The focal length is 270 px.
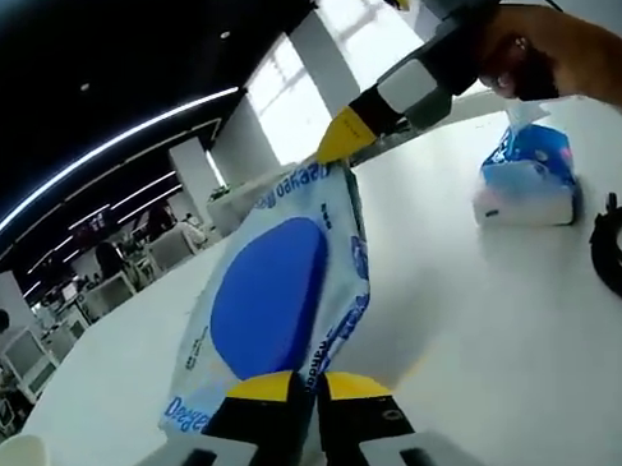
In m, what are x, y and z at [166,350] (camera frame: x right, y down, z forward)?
(-0.179, 0.142, 0.276)

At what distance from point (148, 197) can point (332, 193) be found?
564.9 cm

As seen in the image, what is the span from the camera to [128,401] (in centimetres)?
19.2

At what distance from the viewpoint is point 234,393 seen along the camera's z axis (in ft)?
0.28

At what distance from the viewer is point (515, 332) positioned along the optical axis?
0.338 feet

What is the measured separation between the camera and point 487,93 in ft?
5.33

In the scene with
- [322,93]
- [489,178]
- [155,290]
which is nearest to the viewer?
[489,178]

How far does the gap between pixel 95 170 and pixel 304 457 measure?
17.103 feet

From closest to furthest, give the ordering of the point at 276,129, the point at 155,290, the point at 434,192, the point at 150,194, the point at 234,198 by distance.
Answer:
the point at 434,192 → the point at 155,290 → the point at 234,198 → the point at 276,129 → the point at 150,194

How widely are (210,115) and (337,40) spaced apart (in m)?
3.14

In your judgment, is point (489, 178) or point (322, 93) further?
point (322, 93)

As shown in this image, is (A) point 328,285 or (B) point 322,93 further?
(B) point 322,93

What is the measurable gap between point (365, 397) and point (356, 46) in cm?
308.0

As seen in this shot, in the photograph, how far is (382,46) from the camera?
7.015 feet

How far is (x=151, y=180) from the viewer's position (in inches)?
186.59

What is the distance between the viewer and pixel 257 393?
0.281ft

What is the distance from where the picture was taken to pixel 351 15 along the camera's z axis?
84.81 inches

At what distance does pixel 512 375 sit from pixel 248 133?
16.870ft

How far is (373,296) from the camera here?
0.20m

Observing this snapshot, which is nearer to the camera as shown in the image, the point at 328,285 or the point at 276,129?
the point at 328,285

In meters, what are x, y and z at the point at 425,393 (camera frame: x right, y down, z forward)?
(0.054, 0.076, 0.103)

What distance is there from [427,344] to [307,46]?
3.51m

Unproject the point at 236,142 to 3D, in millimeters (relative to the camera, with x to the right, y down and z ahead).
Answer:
(-1494, -1831, 5104)
